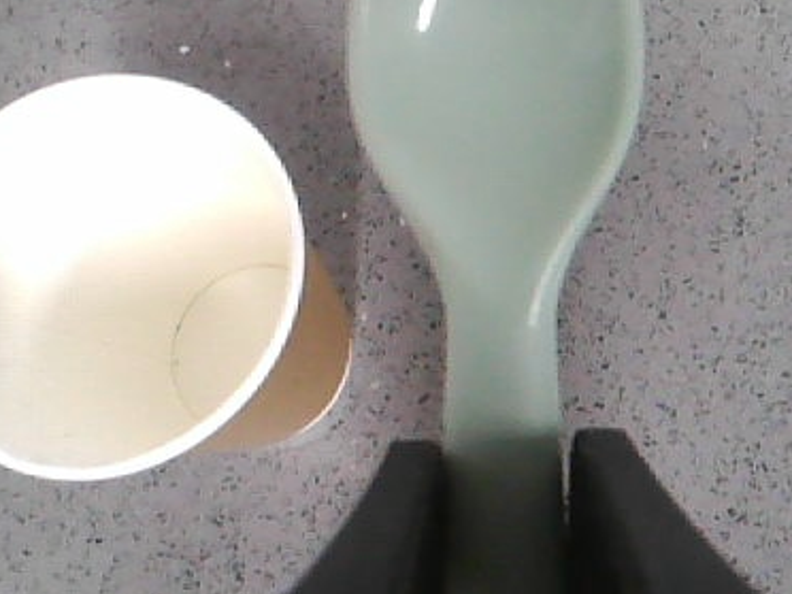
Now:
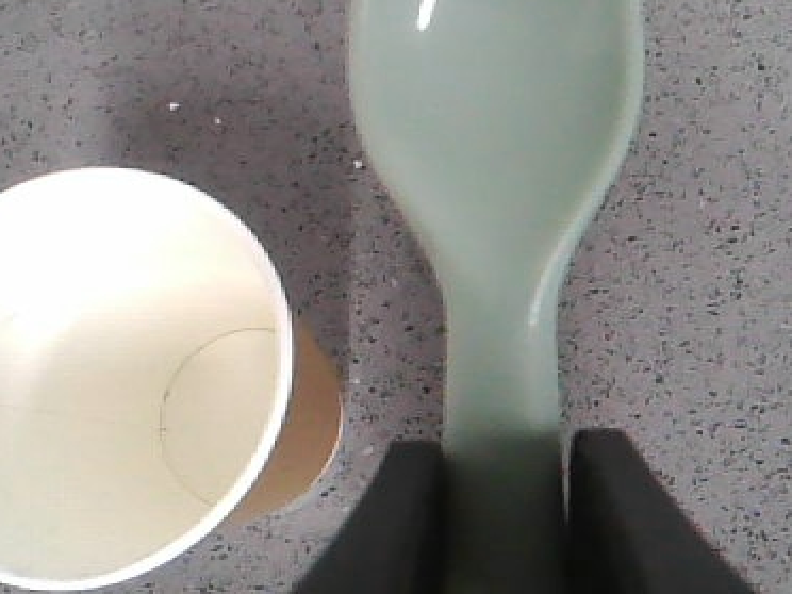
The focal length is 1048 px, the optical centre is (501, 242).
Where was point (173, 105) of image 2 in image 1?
[184, 48]
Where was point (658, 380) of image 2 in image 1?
[661, 314]
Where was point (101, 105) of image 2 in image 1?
[113, 48]
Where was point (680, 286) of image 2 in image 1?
[682, 223]
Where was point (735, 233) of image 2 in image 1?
[737, 171]
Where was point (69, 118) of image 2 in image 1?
[81, 61]
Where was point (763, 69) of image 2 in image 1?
[765, 12]
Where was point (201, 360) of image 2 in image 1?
[212, 295]
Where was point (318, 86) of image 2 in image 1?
[326, 30]
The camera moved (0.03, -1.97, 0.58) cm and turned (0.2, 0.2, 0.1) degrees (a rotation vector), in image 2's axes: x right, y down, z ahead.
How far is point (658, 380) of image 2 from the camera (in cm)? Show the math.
Match in image 1: (661, 314)
Lens distortion: small
Without the rotation = (661, 314) rotated by (-0.2, -0.2, -0.1) degrees = (657, 317)
Shift in y = 317 - 380 = -63 px
Pixels from centre = 317 - 242 = 75 px
Depth = (focal length × move down - pixels from centre × move ahead) / shift = (1048 × (-1.97) - 75 × 0.58) / (-63) = (-2064.56 - 43.5) / (-63) = -2108.06 / (-63) = 33.5 cm
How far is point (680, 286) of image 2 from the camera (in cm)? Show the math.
Match in image 1: (682, 223)
Lens distortion: small
Without the rotation = (682, 223) rotated by (-0.2, -0.2, -0.1) degrees = (678, 226)
Shift in y = 226 - 286 = -60 px
Pixels from centre = 226 - 242 = -16 px
Depth = (focal length × move down - pixels from centre × move ahead) / shift = (1048 × (-1.97) - (-16) × 0.58) / (-60) = (-2064.56 - (-9.28)) / (-60) = -2055.28 / (-60) = 34.3 cm
